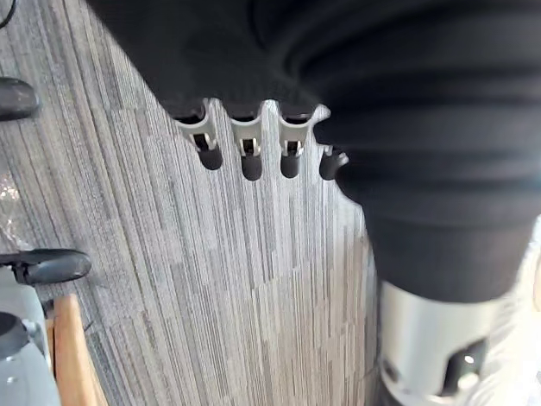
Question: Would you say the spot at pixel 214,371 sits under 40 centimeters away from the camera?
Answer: no

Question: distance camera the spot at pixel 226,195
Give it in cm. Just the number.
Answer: 70.8

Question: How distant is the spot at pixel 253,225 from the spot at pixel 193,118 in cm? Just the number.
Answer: 66.2

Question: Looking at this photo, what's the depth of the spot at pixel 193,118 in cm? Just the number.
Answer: 12.8

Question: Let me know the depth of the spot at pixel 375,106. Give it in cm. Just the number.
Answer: 5.1

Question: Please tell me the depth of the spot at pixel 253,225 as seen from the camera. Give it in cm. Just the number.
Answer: 78.1

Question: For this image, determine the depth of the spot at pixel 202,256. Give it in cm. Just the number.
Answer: 69.5

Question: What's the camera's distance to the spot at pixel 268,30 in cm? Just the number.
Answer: 5.7

